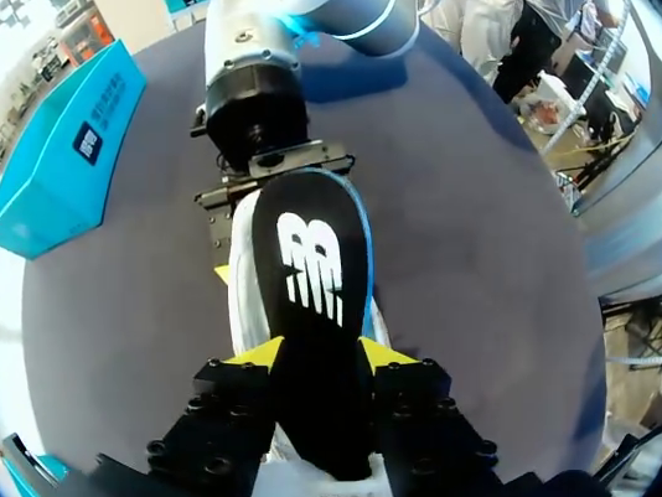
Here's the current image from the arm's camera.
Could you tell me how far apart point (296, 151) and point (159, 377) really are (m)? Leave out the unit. 0.260
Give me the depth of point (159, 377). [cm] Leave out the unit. 20.6
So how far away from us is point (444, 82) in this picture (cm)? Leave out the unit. 32.3
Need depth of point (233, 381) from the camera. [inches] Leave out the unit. 3.2
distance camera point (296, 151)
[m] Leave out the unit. 0.191
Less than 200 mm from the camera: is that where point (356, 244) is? Yep.
